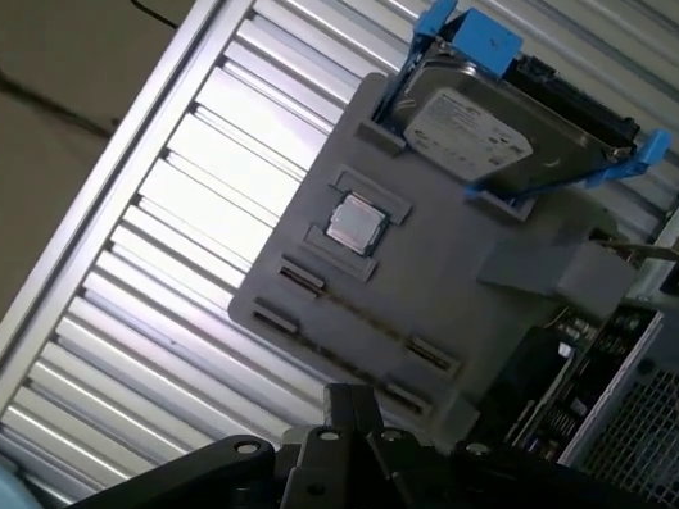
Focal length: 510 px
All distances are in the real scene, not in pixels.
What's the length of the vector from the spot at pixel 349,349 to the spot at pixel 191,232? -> Approx. 0.143 meters
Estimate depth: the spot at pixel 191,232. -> Approx. 0.367 meters
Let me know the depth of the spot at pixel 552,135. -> Approx. 0.236 meters
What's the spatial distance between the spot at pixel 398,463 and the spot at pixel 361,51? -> Approx. 0.329 meters
